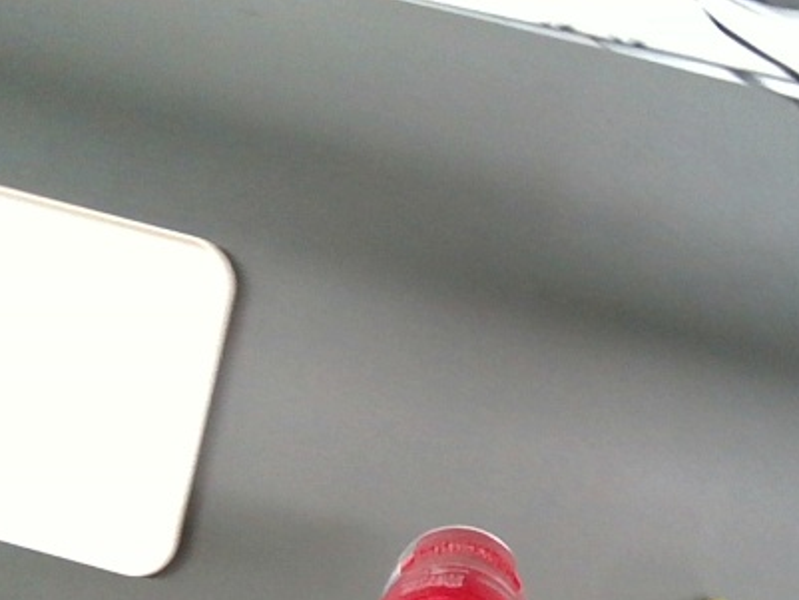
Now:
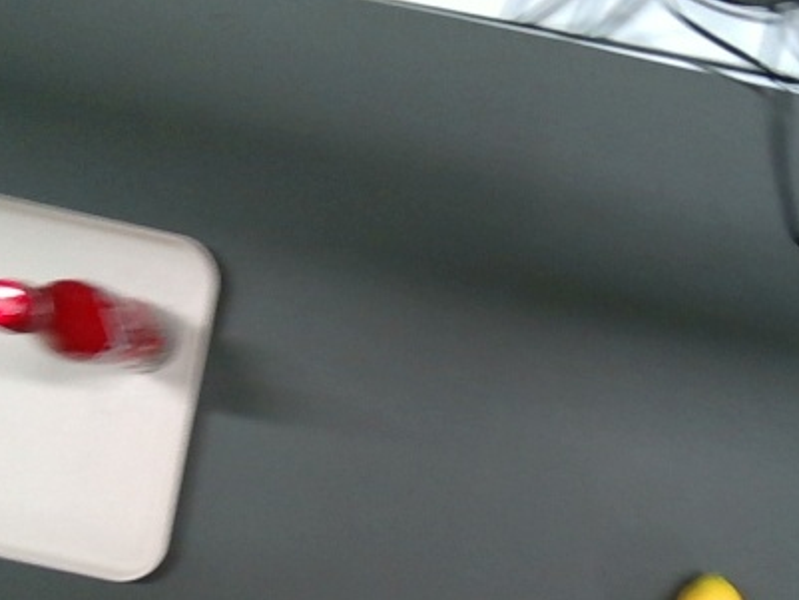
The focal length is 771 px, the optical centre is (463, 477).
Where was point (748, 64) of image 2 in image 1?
[788, 76]
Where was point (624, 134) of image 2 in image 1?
[653, 146]
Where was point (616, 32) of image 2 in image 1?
[651, 38]
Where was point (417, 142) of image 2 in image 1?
[439, 148]
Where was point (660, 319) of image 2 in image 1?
[680, 339]
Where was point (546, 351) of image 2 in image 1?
[561, 367]
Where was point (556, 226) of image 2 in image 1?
[578, 239]
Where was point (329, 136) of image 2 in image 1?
[350, 139]
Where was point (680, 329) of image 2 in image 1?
[700, 350]
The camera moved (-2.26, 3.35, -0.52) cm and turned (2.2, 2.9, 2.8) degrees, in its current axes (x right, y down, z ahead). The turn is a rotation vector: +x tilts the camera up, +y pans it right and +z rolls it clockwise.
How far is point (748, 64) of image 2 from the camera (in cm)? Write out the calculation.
Match in image 1: (788, 76)
Lens distortion: small
Corrected for the turn = (788, 76) rotated by (-2.2, -2.9, -2.8) degrees = (719, 106)
Disparity in y = 106 - 64 = 42 px
Pixels from centre = 106 - 477 = -371 px
Depth = (focal length × move down - pixels from centre × move ahead) / disparity = (771 × 3.35 - (-371) × (-0.52)) / 42 = (2582.85 - 192.92) / 42 = 2389.93 / 42 = 56.9 cm
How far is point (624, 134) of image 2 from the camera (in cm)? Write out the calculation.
Match in image 1: (653, 146)
Lens distortion: small
Corrected for the turn = (653, 146) rotated by (-2.2, -2.9, -2.8) degrees = (594, 176)
Disparity in y = 176 - 134 = 42 px
Pixels from centre = 176 - 477 = -301 px
Depth = (focal length × move down - pixels from centre × move ahead) / disparity = (771 × 3.35 - (-301) × (-0.52)) / 42 = (2582.85 - 156.52) / 42 = 2426.33 / 42 = 57.8 cm
